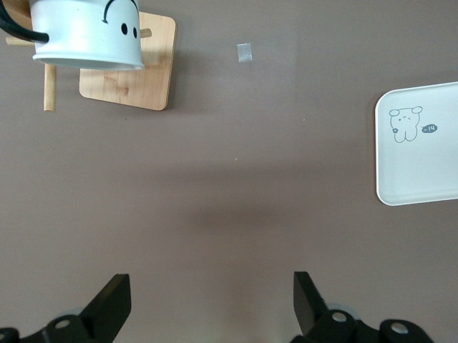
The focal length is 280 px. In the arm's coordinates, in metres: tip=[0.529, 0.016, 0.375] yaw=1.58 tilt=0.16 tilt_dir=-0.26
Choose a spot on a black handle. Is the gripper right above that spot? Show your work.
Black handle: pixel (29, 36)
Where the gripper would land: (233, 159)
Gap right in the picture ≈ -0.145 m
Gap up in the picture ≈ 0.155 m
Picture right, in the arm's axes = (cos(yaw), sin(yaw)) = (cos(1.58), sin(1.58)) = (-0.009, 1.000)
Picture up, in the arm's axes = (-sin(yaw), cos(yaw)) = (-1.000, -0.009)
Move = gap right × picture right + gap up × picture up = -0.145 × (-0.009, 1.000) + 0.155 × (-1.000, -0.009) = (-0.154, -0.146) m
Goal = tip + move = (0.529, 0.016) + (-0.154, -0.146) = (0.375, -0.130) m
Length of the move = √((-0.154)² + (-0.146)²) = 0.212 m
Lined up (within 0.02 m)? 0.212 ≥ 0.02, so no
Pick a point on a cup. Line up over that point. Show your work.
Cup: pixel (79, 33)
Where the gripper would land: (233, 159)
Gap right in the picture ≈ -0.112 m
Gap up in the picture ≈ 0.159 m
Picture right, in the arm's axes = (cos(yaw), sin(yaw)) = (cos(1.58), sin(1.58)) = (-0.009, 1.000)
Picture up, in the arm's axes = (-sin(yaw), cos(yaw)) = (-1.000, -0.009)
Move = gap right × picture right + gap up × picture up = -0.112 × (-0.009, 1.000) + 0.159 × (-1.000, -0.009) = (-0.158, -0.113) m
Goal = tip + move = (0.529, 0.016) + (-0.158, -0.113) = (0.371, -0.097) m
Length of the move = √((-0.158)² + (-0.113)²) = 0.194 m
Lined up already (within 0.02 m)? 0.194 ≥ 0.02, so no
